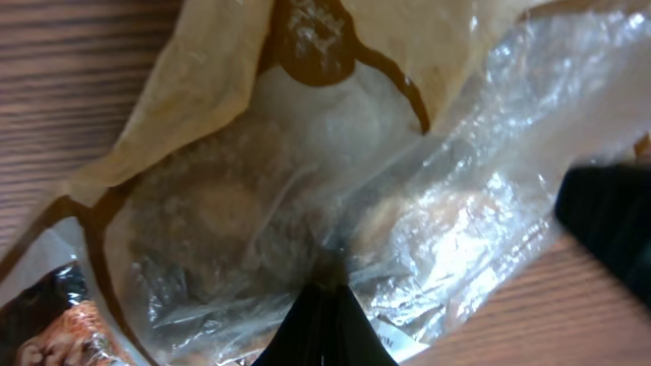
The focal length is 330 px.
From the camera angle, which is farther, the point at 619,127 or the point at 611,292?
the point at 611,292

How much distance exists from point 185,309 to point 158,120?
0.056 m

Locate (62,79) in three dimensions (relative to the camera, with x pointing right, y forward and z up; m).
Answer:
(-0.066, 0.082, 0.026)

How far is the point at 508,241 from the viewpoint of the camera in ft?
0.390

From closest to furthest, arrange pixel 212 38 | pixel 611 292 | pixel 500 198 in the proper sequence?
pixel 212 38 < pixel 500 198 < pixel 611 292

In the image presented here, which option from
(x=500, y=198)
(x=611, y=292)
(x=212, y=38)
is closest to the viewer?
(x=212, y=38)

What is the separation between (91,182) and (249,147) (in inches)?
1.84

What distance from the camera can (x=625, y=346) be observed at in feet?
0.565

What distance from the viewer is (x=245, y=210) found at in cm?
9.4

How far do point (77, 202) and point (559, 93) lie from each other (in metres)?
0.141

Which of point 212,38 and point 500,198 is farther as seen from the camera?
point 500,198

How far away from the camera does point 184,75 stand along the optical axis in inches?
3.36

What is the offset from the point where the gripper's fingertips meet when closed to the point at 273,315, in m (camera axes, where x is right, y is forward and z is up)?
(-0.015, 0.005, -0.007)

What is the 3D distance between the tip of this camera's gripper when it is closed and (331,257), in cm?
1.3

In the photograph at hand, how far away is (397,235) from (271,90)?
0.190ft

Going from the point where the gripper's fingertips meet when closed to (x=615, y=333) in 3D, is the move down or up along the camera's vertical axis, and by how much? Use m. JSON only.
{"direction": "down", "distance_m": 0.042}

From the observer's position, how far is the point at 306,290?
8.7 centimetres

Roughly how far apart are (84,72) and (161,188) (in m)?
0.034

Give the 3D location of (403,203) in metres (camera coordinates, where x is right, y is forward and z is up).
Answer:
(0.023, 0.101, -0.006)

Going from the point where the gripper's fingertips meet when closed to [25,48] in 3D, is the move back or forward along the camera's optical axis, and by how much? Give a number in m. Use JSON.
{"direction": "back", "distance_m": 0.017}

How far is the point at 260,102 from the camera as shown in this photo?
0.089 m

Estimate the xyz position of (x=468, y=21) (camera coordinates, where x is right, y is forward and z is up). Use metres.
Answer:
(0.035, 0.081, 0.040)

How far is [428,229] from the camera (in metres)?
0.107

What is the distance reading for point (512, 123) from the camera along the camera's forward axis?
0.096m

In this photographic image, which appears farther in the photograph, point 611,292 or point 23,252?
point 611,292

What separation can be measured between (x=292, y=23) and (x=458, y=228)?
0.265 ft

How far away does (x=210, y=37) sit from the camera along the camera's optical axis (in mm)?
82
